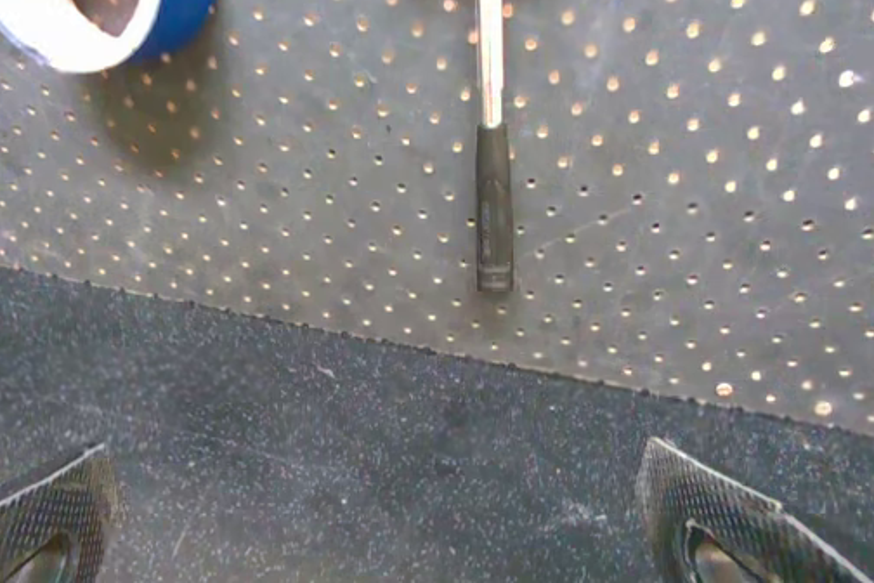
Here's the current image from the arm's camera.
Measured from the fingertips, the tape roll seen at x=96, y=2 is 28.7cm away.
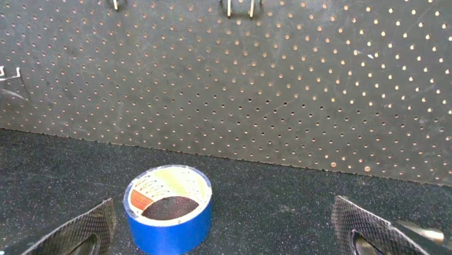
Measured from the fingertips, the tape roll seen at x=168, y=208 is 21.3cm away.
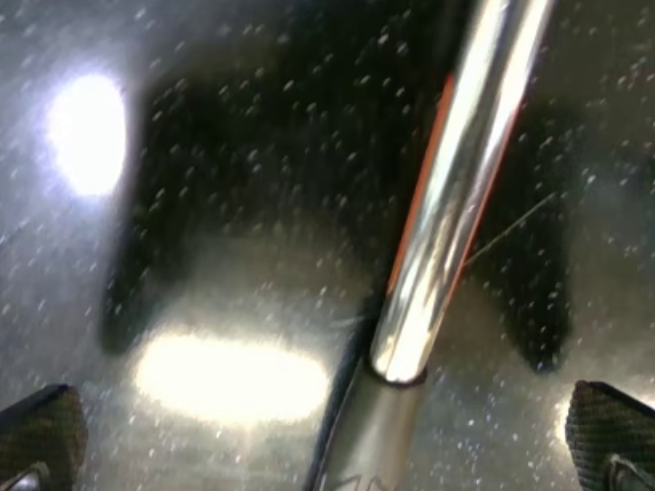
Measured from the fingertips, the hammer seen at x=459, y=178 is 4.7cm away.
